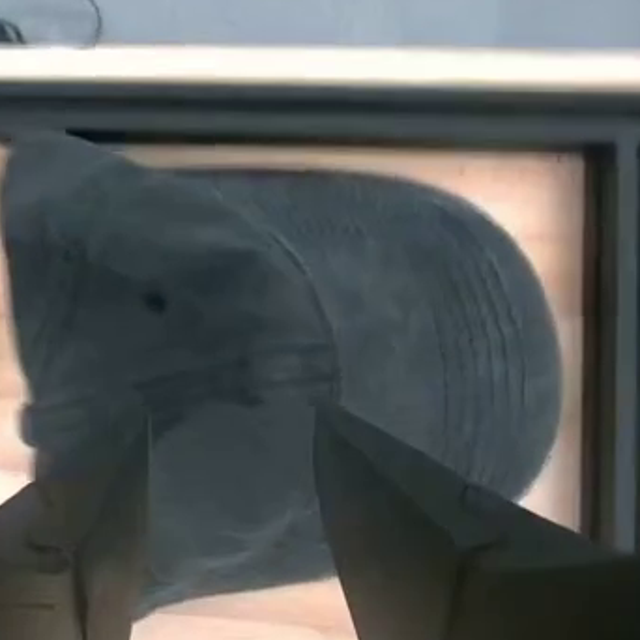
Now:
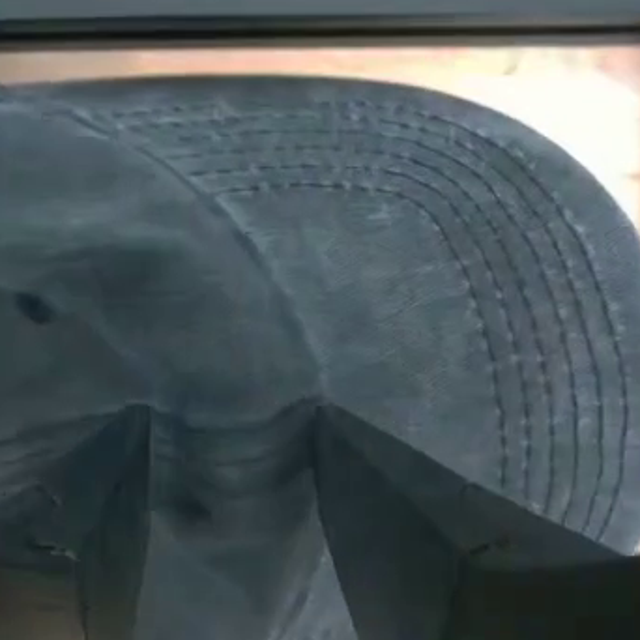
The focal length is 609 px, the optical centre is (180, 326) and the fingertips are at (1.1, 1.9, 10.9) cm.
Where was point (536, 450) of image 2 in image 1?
[467, 390]
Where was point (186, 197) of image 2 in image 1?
[264, 228]
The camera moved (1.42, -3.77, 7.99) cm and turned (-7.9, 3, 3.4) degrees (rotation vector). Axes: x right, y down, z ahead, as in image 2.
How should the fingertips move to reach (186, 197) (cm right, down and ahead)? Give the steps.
Same point in image 1: (264, 228)
Lens distortion: small
Corrected for the turn = (264, 228) rotated by (7.9, -3, -3.4) degrees = (225, 136)
Shift in y = 136 − 197 = -61 px
Pixels from centre = 136 − 326 = -190 px
Depth = (focal length × move down − pixels from centre × move ahead) ÷ shift = (609 × (-3.77) − (-190) × 7.99) ÷ (-61) = (-2295.93 − (-1518.1)) ÷ (-61) = -777.83 ÷ (-61) = 12.8 cm
Right of the camera = (x − centre x) × depth ÷ focal length = (186 − 180) × 12.8 ÷ 609 = 0.1 cm
Down from the camera = (y − centre y) × depth ÷ focal length = (197 − 326) × 12.8 ÷ 609 = -2.7 cm
From the fingertips = (right, down, depth) − fingertips = (0.1, -2.7, 12.8) − (1.1, 1.9, 10.9) = (-1.0, -4.6, 1.9) cm
If I closed now, would that point be between the fingertips? no
